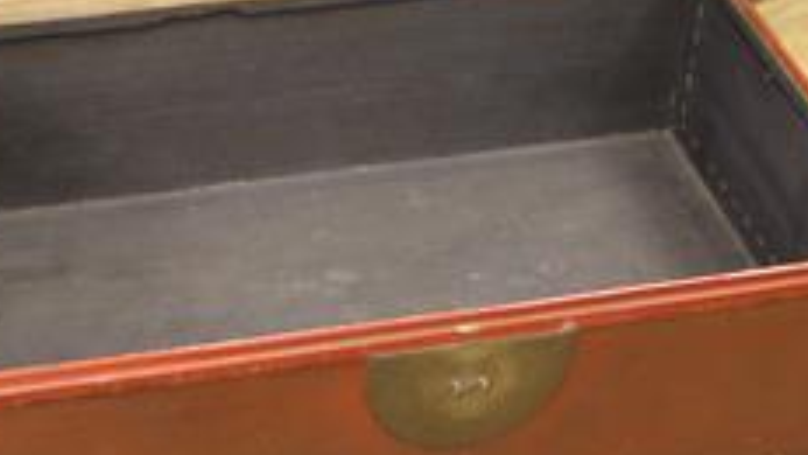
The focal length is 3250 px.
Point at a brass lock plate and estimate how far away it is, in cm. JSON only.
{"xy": [466, 386], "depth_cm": 227.1}
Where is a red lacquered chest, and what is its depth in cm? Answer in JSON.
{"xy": [341, 22], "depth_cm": 263.0}
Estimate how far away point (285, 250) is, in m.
2.630
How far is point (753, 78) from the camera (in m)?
2.598
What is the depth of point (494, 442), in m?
2.340
